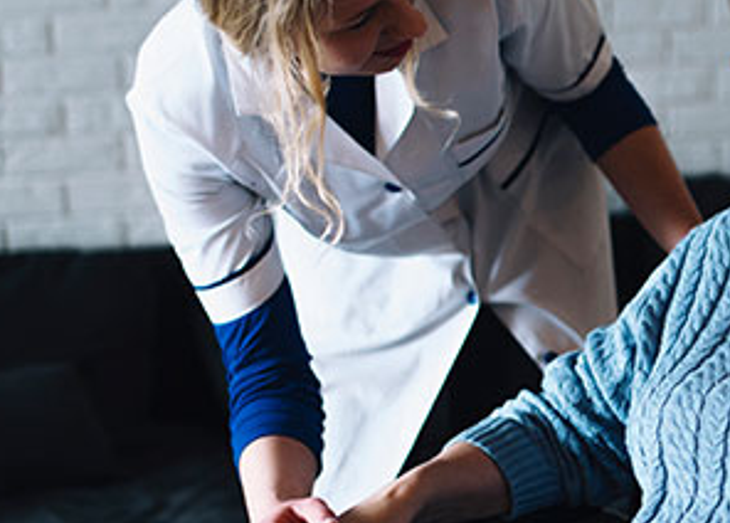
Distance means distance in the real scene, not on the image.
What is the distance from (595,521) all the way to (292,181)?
0.43 meters

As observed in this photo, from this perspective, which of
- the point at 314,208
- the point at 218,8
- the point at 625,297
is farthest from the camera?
the point at 625,297

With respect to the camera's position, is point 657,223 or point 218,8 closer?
point 218,8

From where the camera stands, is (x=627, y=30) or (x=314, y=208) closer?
(x=314, y=208)

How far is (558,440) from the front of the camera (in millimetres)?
1609

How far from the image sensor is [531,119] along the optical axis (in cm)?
195

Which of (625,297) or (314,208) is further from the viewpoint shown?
(625,297)

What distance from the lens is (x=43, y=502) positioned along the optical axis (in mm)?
2714

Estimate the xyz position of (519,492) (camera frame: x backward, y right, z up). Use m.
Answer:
(-1.57, 0.14, -0.22)

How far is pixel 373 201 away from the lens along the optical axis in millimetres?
1862

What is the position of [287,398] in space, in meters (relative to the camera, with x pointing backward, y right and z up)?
(-1.73, -0.08, -0.14)

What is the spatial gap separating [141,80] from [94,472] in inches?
47.3

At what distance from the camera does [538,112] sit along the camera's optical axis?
1951 millimetres

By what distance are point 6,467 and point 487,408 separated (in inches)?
43.1

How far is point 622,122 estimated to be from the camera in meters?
1.90

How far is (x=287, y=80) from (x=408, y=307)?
1.53 ft

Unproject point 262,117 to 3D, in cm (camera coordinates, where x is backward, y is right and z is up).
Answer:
(-170, -10, 14)

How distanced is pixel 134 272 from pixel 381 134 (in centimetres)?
140

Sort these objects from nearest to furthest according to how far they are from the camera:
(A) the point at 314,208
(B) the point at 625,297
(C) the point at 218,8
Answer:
1. (C) the point at 218,8
2. (A) the point at 314,208
3. (B) the point at 625,297

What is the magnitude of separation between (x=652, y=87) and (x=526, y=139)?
1.54m

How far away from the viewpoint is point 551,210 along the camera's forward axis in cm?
197

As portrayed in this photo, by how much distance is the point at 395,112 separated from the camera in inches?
70.4

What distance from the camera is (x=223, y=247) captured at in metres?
1.77
